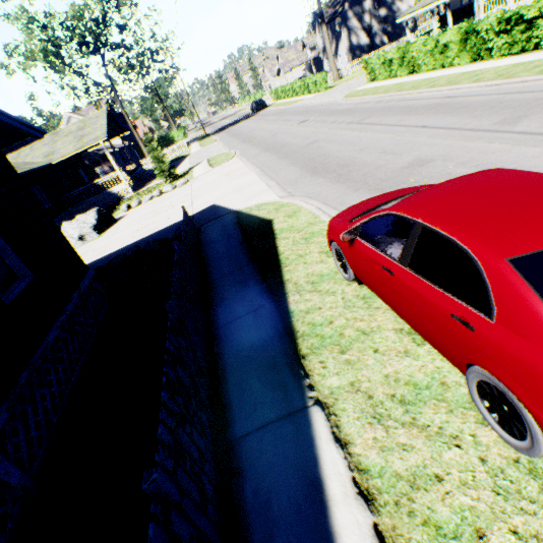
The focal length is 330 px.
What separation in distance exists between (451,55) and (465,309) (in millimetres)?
20333

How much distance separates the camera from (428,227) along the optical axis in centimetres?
320

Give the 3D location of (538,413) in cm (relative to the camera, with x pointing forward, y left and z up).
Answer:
(239, -180, -95)

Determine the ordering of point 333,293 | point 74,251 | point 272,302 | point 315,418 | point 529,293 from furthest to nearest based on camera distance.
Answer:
point 74,251
point 272,302
point 333,293
point 315,418
point 529,293

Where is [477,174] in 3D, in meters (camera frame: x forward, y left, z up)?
(3.74, -2.30, 1.10)

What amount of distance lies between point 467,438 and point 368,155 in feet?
31.5

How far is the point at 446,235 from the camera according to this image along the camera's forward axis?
2.98 meters

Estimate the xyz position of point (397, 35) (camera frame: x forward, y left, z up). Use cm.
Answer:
(4456, -1745, 3313)

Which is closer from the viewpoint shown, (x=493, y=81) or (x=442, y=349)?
(x=442, y=349)

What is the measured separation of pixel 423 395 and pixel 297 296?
8.50 ft

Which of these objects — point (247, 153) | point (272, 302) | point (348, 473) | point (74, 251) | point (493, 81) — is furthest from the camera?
point (247, 153)

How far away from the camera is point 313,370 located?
428 cm

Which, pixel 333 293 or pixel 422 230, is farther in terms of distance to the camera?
pixel 333 293

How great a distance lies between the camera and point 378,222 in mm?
4006

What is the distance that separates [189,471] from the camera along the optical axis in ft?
9.82

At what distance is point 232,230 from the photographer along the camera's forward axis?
9.60m

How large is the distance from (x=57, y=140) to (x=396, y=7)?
4634 centimetres

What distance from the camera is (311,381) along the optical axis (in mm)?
4163

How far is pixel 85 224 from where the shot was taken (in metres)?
16.4

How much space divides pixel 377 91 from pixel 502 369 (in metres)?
22.5

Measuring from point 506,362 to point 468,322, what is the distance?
15.1 inches

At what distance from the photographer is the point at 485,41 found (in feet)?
50.3

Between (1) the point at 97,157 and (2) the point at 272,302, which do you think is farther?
(1) the point at 97,157
